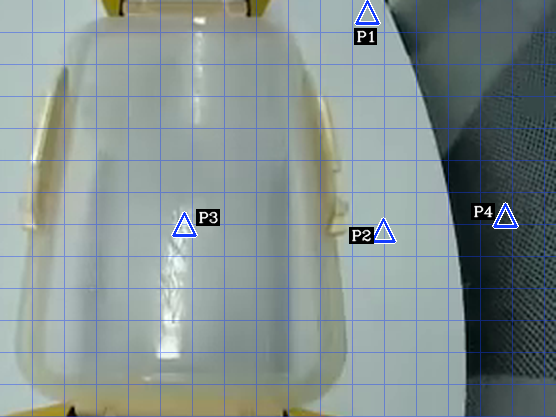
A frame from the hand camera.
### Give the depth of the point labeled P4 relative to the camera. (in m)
0.267 metres

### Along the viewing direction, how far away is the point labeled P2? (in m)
0.254 metres

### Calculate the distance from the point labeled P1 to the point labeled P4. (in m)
0.216 metres

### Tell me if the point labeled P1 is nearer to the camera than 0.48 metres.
Yes

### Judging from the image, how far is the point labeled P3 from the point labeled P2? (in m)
0.132 metres

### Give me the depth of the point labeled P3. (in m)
0.180 metres

